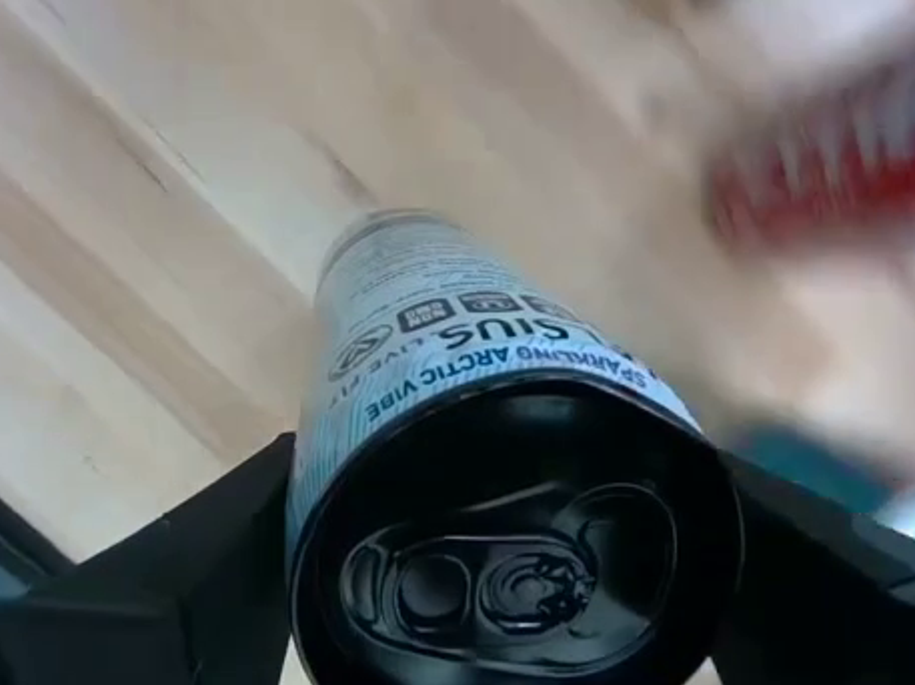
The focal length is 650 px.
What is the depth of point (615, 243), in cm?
25.3
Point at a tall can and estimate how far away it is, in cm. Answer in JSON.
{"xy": [513, 523], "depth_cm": 7.7}
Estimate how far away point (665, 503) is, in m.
0.078
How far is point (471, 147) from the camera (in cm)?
24.6
